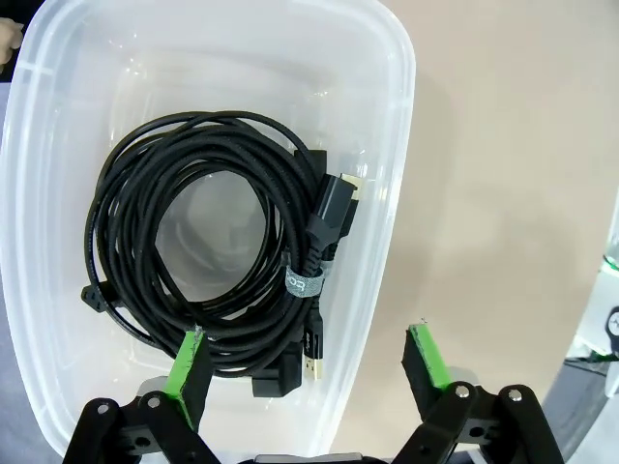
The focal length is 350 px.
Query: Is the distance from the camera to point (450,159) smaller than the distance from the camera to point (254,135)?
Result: No
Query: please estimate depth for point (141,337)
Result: The depth is 0.225 m.
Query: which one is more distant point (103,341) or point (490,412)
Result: That's point (103,341).
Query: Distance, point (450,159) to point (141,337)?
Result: approx 0.284 m
